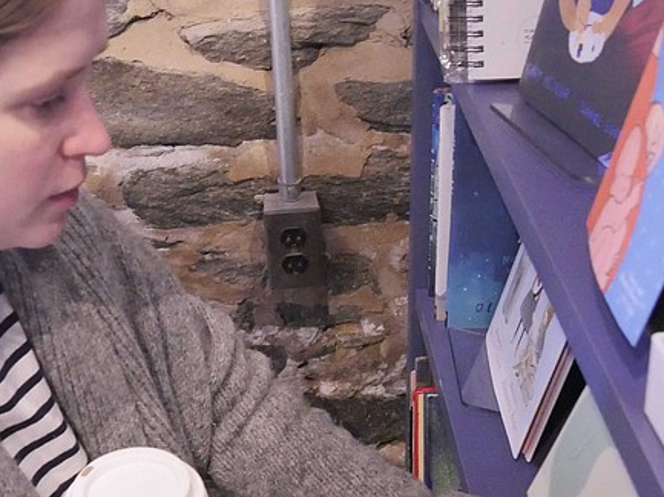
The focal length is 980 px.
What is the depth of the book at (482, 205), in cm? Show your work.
Edges: (460, 112), (450, 329)
Physical span ≈ 27.7 cm
Span in the image = sqrt((460 - 450)^2 + (329 - 112)^2) = 217 px
Distance from the camera = focal length * physical span / span in the image = 980 * 27.7 / 217 = 125.1 cm
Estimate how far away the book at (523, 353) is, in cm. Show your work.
Edges: (520, 245), (530, 460)
Physical span ≈ 24.0 cm
Span in the image = sqrt((530 - 520)^2 + (460 - 245)^2) = 215 px
Distance from the camera = focal length * physical span / span in the image = 980 * 24.0 / 215 = 109.4 cm
